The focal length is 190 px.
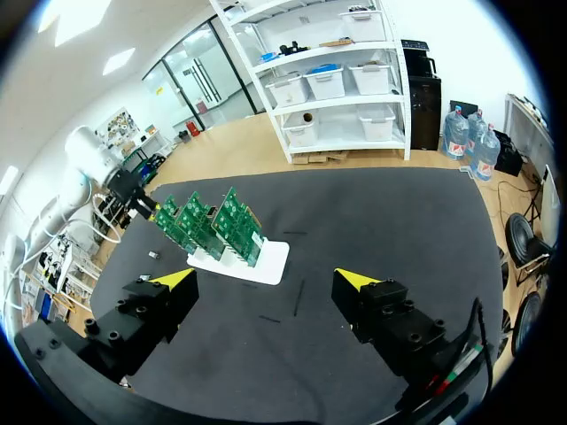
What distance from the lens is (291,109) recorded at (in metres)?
1.328

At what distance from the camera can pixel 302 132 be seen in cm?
149.4

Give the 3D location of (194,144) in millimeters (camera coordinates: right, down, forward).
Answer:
(-1633, -1308, 3578)

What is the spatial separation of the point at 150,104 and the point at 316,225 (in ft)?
17.351

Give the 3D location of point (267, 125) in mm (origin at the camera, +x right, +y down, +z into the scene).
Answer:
(-70, -1281, 2758)

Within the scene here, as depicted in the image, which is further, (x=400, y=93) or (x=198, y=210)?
(x=400, y=93)

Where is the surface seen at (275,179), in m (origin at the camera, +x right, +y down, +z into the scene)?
(0.011, -0.068, 0.468)

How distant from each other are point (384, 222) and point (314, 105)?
1.251 meters

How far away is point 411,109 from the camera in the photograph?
3.362 ft

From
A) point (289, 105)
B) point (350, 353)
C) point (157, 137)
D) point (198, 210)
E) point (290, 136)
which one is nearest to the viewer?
point (350, 353)

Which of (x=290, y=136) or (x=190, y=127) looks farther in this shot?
(x=190, y=127)

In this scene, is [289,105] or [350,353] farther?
[289,105]

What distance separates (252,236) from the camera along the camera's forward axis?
0.289 meters

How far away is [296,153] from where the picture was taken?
5.865ft

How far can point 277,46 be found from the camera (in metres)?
1.287

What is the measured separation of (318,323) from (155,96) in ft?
17.752

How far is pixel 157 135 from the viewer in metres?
3.864

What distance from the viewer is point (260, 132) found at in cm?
264.8

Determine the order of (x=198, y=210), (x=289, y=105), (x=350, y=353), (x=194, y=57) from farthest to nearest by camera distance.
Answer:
(x=194, y=57), (x=289, y=105), (x=198, y=210), (x=350, y=353)

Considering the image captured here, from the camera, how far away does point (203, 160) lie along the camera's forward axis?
2741mm

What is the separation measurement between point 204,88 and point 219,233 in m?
4.221

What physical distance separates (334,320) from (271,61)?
1.498 metres

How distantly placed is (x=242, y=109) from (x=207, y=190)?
11.629 ft
